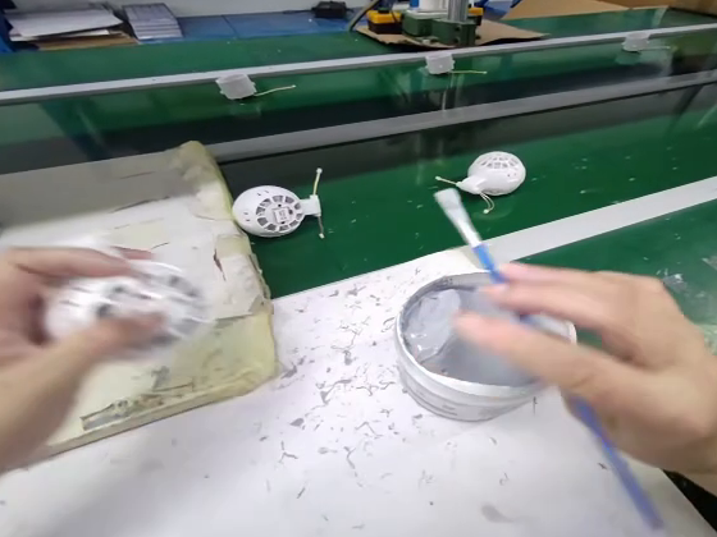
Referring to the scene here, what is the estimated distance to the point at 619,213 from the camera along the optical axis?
1.299 feet

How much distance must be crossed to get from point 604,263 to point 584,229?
0.058 m

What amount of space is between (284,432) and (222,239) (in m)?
0.199

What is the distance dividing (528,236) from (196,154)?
0.398 metres

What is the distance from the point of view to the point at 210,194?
0.414 meters

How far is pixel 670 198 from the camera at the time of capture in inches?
16.01

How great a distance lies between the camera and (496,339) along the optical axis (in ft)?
0.410

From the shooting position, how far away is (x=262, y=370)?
29.1cm

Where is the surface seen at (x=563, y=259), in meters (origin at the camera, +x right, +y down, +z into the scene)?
(0.197, -0.012, 0.359)

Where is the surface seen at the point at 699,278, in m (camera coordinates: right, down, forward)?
(0.320, 0.015, 0.331)

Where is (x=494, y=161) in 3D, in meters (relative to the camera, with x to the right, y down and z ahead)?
(0.149, -0.155, 0.410)

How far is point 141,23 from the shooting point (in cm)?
186.6

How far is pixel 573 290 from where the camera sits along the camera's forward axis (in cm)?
13.0

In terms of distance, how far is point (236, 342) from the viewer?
11.80 inches

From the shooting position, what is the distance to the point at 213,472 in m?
0.268
